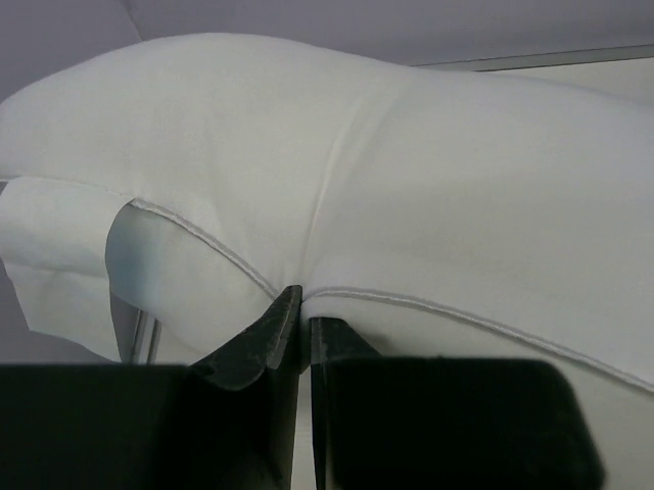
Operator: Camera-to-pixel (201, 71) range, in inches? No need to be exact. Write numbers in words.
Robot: Eight inches
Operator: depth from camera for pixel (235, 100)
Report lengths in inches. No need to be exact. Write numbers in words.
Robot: Eight inches
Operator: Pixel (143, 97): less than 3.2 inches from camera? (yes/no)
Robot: No
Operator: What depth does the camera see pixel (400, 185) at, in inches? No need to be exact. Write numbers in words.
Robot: Seven inches
